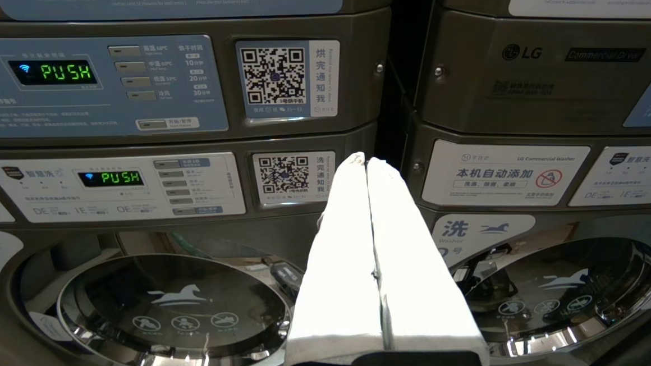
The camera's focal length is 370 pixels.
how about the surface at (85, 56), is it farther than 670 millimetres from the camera nope
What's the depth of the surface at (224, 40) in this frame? about 34.4 centimetres
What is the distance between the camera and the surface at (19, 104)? about 37.4 centimetres
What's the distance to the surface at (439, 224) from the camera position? about 54.5 centimetres
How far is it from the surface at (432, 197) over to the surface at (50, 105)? about 45.7 centimetres
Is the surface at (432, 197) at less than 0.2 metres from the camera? nope
